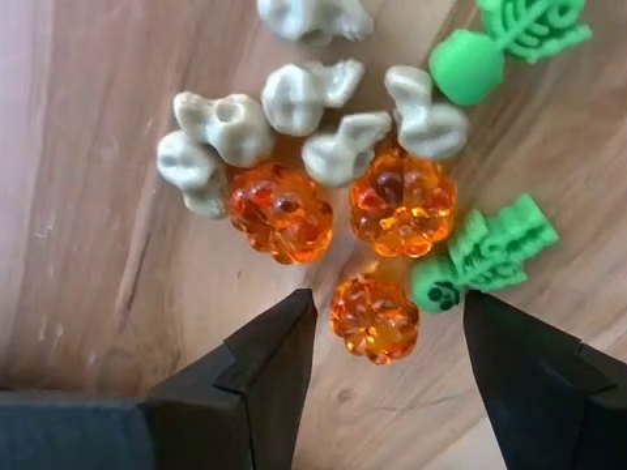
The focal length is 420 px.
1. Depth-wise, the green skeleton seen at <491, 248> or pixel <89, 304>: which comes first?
green skeleton seen at <491, 248>
